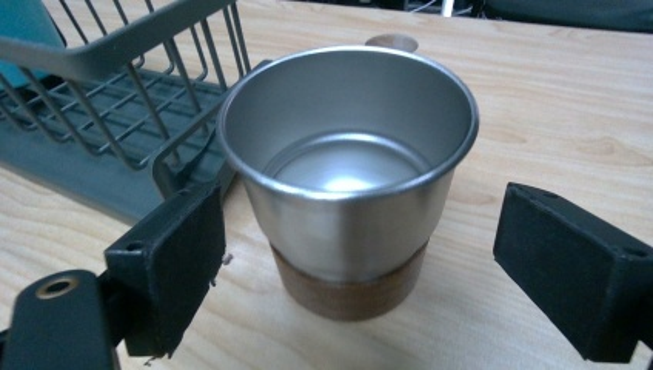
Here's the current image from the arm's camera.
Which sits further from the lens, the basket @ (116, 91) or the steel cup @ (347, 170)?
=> Between the steel cup @ (347, 170) and the basket @ (116, 91), the greater distance from the camera belongs to the basket.
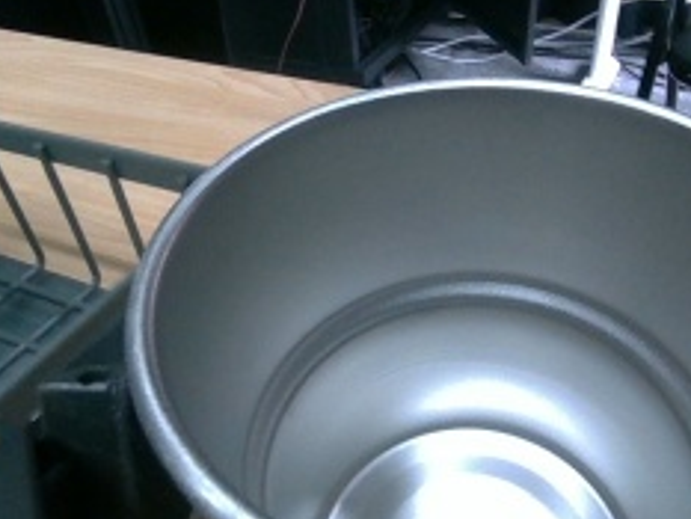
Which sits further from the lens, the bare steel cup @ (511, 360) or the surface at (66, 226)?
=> Between the surface at (66, 226) and the bare steel cup @ (511, 360), the greater distance from the camera belongs to the surface at (66, 226).
